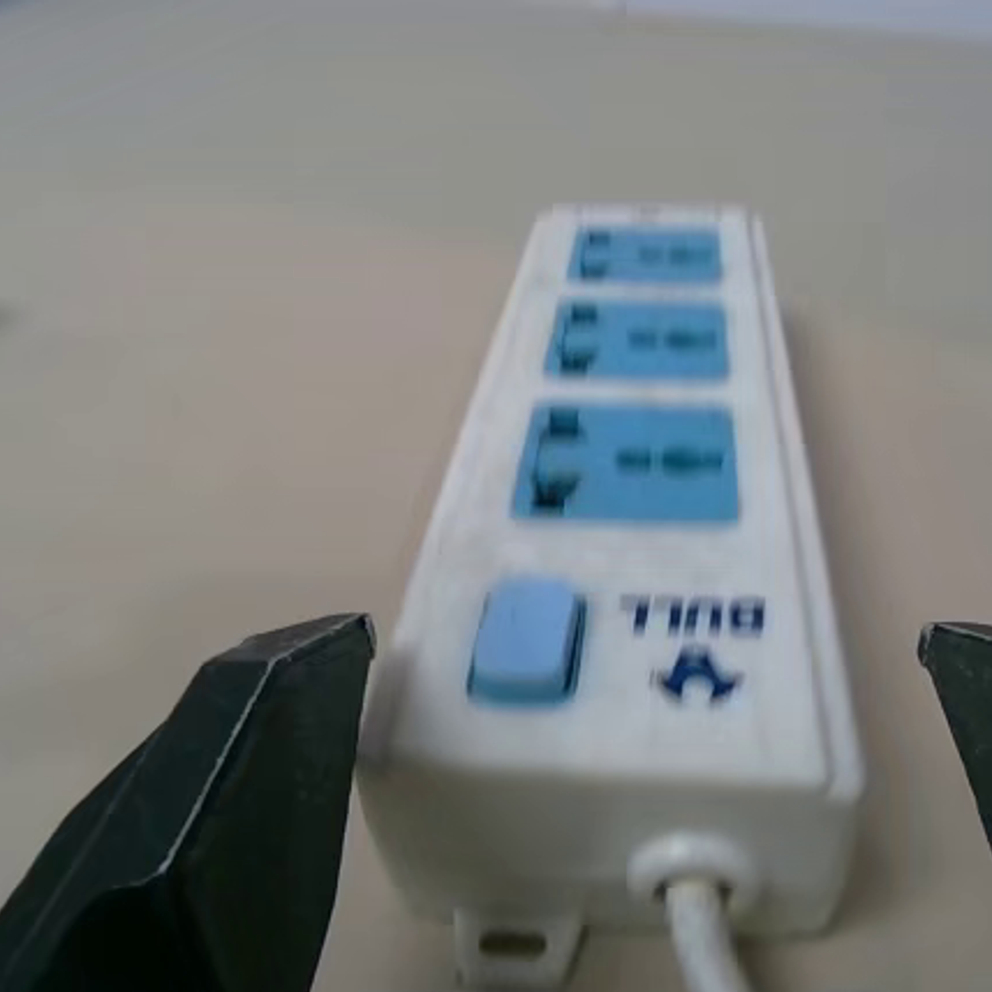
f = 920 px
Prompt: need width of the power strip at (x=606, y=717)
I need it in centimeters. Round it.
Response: 6 cm.

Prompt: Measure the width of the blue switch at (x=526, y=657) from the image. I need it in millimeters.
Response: 13 mm.

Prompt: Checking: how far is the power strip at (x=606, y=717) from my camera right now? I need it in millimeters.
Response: 110 mm.

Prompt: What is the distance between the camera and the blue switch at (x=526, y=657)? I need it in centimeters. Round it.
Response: 11 cm.

